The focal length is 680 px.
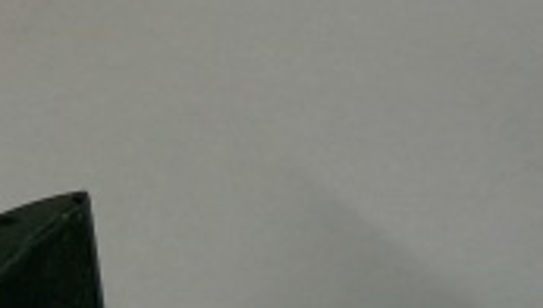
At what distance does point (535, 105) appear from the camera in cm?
13.8

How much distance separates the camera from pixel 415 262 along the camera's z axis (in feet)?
0.417

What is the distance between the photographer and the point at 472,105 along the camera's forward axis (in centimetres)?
14.3

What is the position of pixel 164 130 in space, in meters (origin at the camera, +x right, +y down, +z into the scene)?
(-0.025, -0.006, 0.167)

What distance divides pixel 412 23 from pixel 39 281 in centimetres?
11.1

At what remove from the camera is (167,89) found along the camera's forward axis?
0.174 meters

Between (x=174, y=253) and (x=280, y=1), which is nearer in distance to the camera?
(x=174, y=253)

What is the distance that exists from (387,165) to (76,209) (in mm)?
72

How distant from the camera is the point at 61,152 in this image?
17.4cm

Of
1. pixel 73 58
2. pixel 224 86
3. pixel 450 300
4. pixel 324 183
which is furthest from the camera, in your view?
pixel 73 58

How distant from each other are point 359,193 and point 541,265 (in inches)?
1.55

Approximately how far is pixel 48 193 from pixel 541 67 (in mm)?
116

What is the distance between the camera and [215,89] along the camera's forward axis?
0.555 ft

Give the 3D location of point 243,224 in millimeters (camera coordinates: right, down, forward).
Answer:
(-5, 15, 145)

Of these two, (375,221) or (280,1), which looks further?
(280,1)

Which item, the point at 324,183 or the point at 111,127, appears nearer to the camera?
the point at 324,183

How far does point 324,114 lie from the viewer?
0.154m

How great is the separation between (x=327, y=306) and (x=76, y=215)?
0.057m

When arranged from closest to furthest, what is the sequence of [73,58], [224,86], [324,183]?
1. [324,183]
2. [224,86]
3. [73,58]

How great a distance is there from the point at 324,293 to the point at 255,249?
0.72 inches

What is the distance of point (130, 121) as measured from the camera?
0.565 ft

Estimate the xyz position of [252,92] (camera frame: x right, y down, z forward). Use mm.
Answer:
(-4, -15, 165)

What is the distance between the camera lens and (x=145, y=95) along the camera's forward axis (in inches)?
6.92
